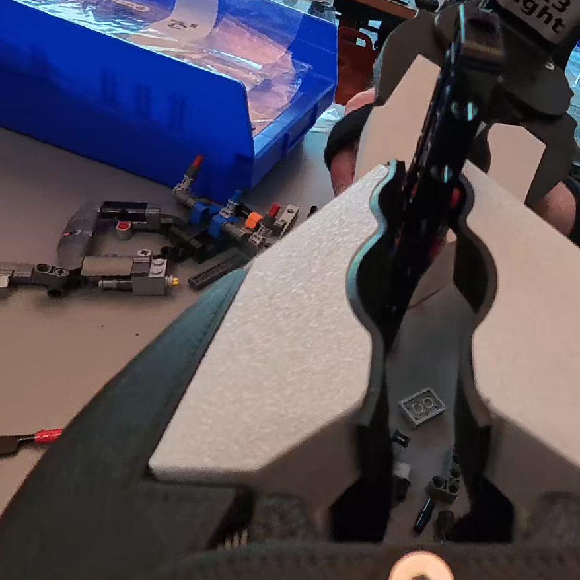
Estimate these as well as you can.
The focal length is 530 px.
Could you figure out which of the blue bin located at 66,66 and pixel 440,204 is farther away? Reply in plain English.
Farther: the blue bin located at 66,66
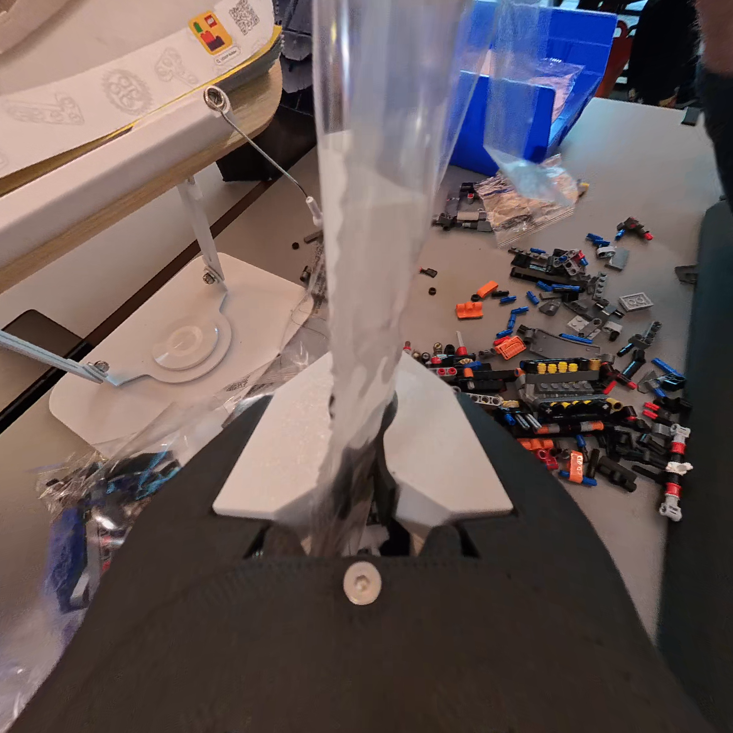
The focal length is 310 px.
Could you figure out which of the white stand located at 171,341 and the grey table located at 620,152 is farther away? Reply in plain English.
Farther: the grey table
